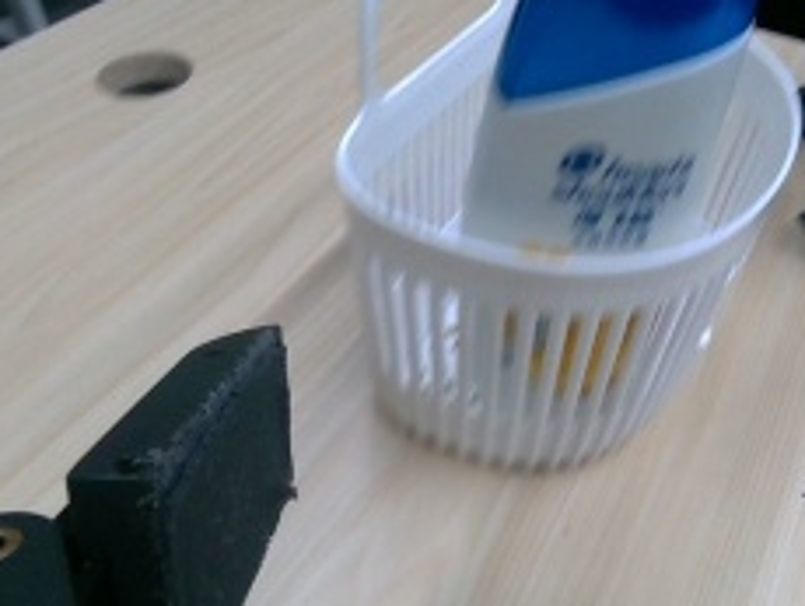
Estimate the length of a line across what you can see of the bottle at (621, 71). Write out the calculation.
Physical size ≈ 5.1 cm
Endpoints: (505, 42), (729, 98)
Size in the image = √((729 − 505)² + (98 − 42)²) = 231 px
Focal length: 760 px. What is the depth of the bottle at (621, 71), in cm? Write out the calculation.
Distance from the camera = focal length × physical size / size in the image = 760 × 5.1 / 231 = 16.8 cm
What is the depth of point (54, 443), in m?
0.25
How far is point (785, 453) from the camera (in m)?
0.27
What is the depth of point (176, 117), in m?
0.39
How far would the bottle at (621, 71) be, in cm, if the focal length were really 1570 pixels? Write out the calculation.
Distance from the camera = focal length × physical size / size in the image = 1570 × 5.1 / 231 = 34.7 cm
